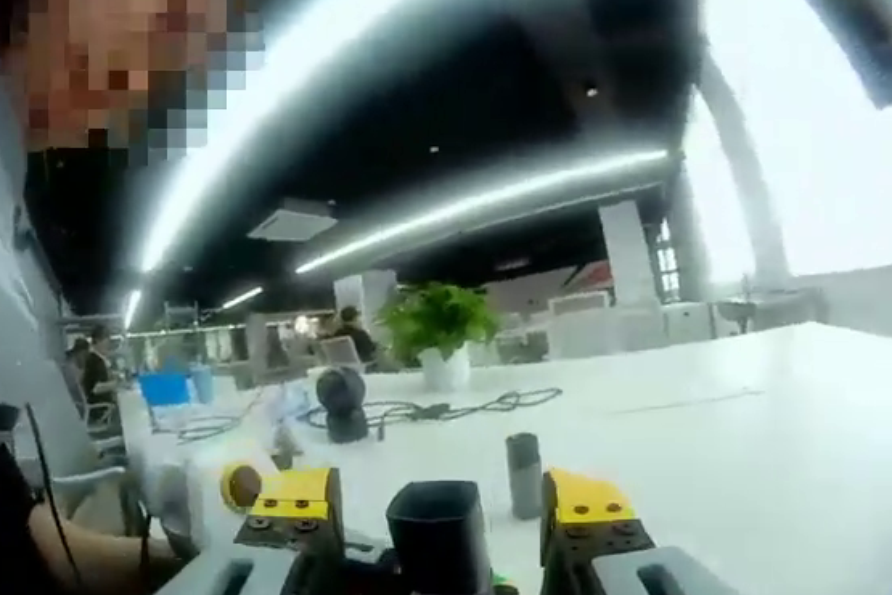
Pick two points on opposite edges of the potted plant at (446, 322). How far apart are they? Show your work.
True span ≈ 27.7 cm
Opposite edges: (409, 362), (476, 291)
Span in pixels = sqrt((476 - 409)^2 + (362 - 291)^2) = 98 px
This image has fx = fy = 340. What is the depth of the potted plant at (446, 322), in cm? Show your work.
Depth = focal length * true span / span in pixels = 340 * 27.7 / 98 = 96.1 cm
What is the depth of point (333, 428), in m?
0.58
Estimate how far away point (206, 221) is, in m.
3.10
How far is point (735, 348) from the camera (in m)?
0.70
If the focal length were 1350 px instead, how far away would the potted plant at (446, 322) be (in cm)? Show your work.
Depth = focal length * true span / span in pixels = 1350 * 27.7 / 98 = 381.6 cm
